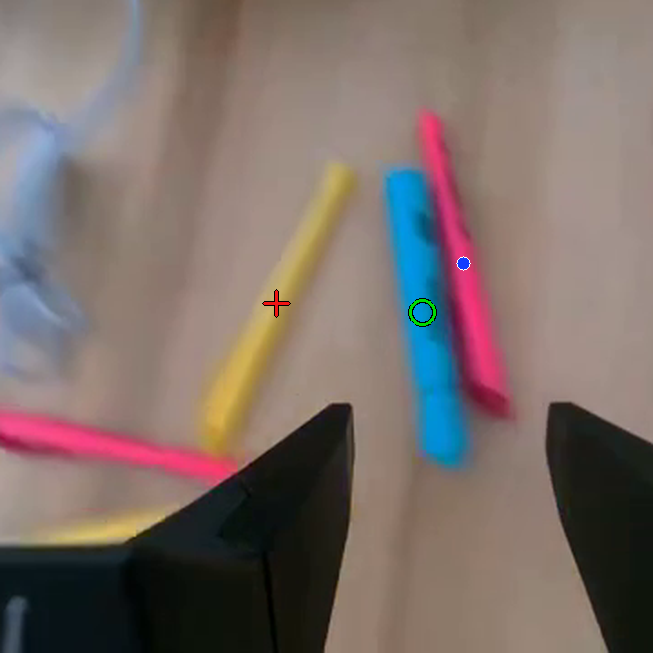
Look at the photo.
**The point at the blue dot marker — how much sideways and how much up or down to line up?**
1.4 cm to the right, then 0.0 cm up

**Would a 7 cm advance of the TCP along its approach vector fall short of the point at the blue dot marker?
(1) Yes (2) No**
(1)

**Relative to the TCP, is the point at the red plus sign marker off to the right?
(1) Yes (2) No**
(2)

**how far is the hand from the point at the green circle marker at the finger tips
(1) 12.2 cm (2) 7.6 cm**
(1)

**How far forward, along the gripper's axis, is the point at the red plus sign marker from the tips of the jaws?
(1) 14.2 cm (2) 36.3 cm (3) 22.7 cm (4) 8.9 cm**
(1)

